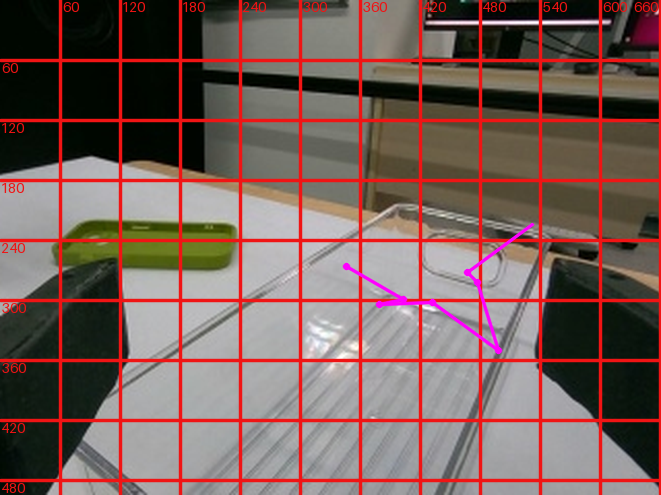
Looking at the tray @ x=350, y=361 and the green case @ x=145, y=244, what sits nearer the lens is the tray.
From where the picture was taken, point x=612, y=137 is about 1.23 m away.
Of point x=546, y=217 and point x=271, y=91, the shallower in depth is point x=546, y=217.
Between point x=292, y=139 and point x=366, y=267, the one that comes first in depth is point x=366, y=267.
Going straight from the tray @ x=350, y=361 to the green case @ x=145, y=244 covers 0.23 m.
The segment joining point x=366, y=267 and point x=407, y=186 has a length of 1.30 m.
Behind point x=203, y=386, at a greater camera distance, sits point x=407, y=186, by 1.38 m.
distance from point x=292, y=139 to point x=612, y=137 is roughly 0.98 m
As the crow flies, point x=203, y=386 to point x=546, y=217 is 1.39 m.
